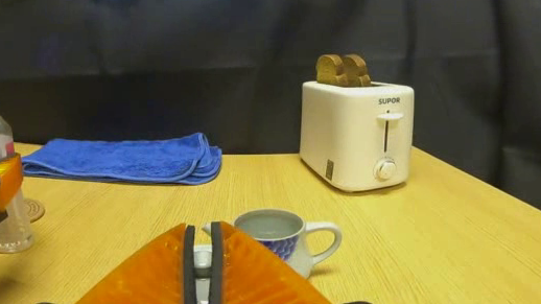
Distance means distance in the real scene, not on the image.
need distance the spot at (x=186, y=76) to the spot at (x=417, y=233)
50.0 cm
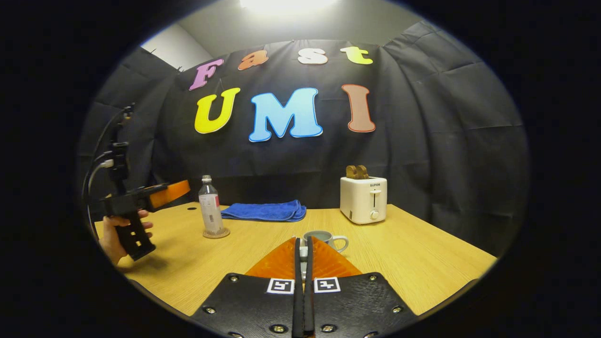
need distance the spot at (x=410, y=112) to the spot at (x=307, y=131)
55.7 cm
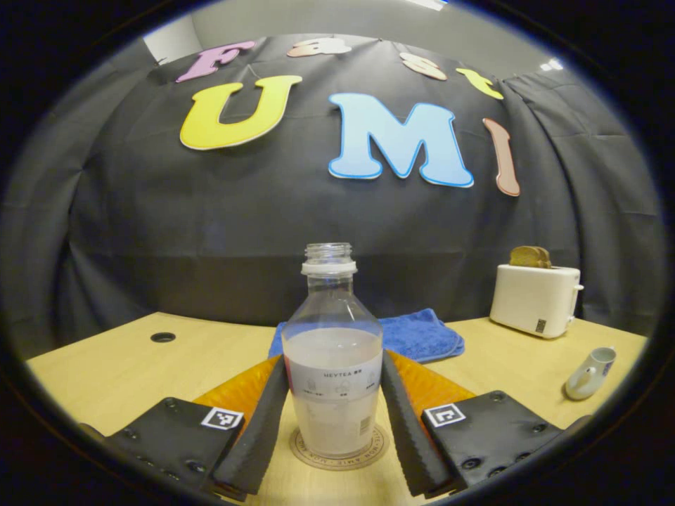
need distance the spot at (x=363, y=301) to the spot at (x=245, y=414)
44.5 cm
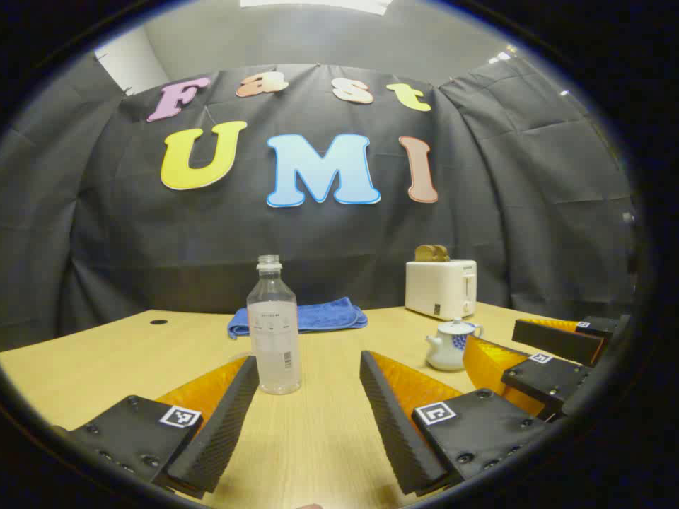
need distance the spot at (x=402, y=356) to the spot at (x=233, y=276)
57.2 cm
